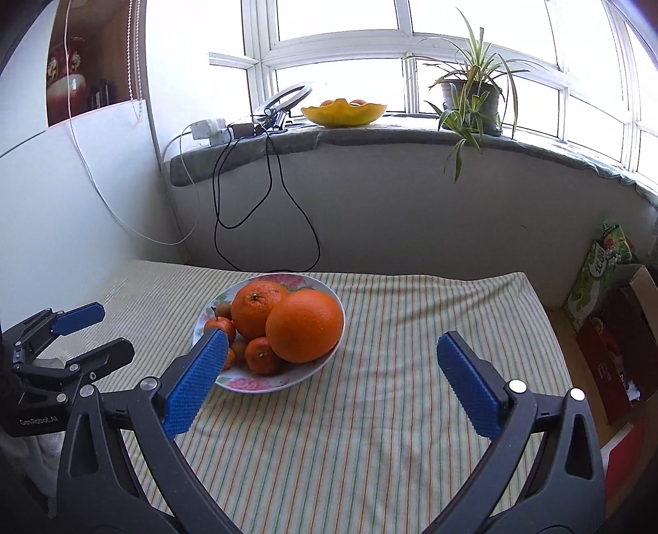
depth at the spot at pixel (x=269, y=251): 620 mm
depth at the spot at pixel (x=376, y=132): 424 mm
depth at the spot at pixel (x=230, y=245): 635 mm
